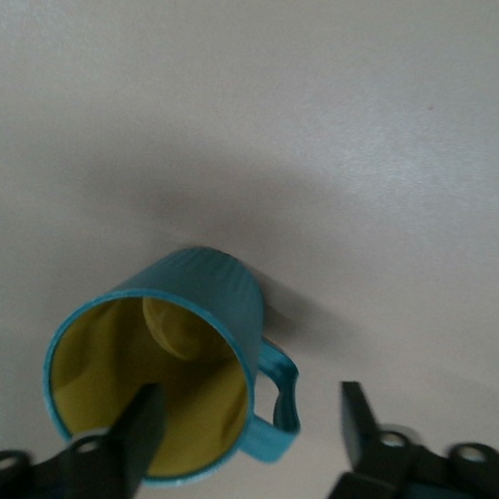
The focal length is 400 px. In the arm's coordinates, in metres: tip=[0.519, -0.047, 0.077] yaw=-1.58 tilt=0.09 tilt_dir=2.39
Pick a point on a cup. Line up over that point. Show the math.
Cup: pixel (182, 326)
Where the gripper would land: (251, 397)
Error right in the image: about -0.048 m
Error up in the image: about 0.004 m
Image right, in the arm's axes = (cos(yaw), sin(yaw)) = (cos(-1.58), sin(-1.58)) = (-0.009, -1.000)
Image up, in the arm's axes = (-sin(yaw), cos(yaw)) = (1.000, -0.009)
Move = error right * image right + error up * image up = -0.048 * (-0.009, -1.000) + 0.004 * (1.000, -0.009) = (0.004, 0.048) m
Goal = tip + move = (0.519, -0.047) + (0.004, 0.048) = (0.523, 0.001) m
Distance to move = sqrt(0.004^2 + 0.048^2) = 0.048 m
Lined up before the move (within 0.02 m)? 0.048 >= 0.02, so no
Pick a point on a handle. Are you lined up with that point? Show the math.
Handle: pixel (267, 441)
Where the gripper would land: (251, 397)
Error right in the image: about 0.006 m
Error up in the image: about -0.020 m
Image right, in the arm's axes = (cos(yaw), sin(yaw)) = (cos(-1.58), sin(-1.58)) = (-0.009, -1.000)
Image up, in the arm's axes = (-sin(yaw), cos(yaw)) = (1.000, -0.009)
Move = error right * image right + error up * image up = 0.006 * (-0.009, -1.000) + (-0.020) * (1.000, -0.009) = (-0.020, -0.006) m
Goal = tip + move = (0.519, -0.047) + (-0.020, -0.006) = (0.499, -0.053) m
Distance to move = sqrt((-0.020)^2 + (-0.006)^2) = 0.021 m
Lined up (within 0.02 m)? 0.021 >= 0.02, so no
